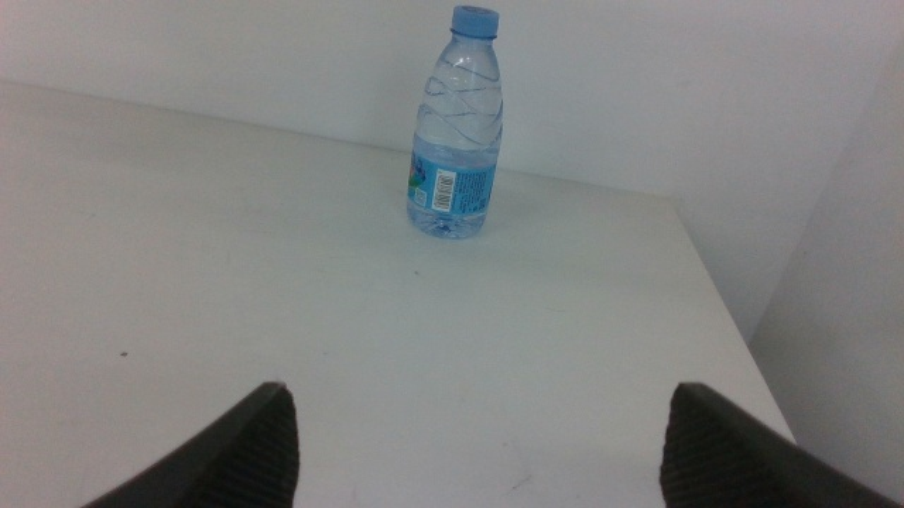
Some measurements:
1. How much approach distance remains between the fingertips and the bottle @ (459, 112)?
Roughly 35.2 cm
2. how far left right up down to get on the bottle @ (459, 112)
Left 0.3 cm; up 0.9 cm
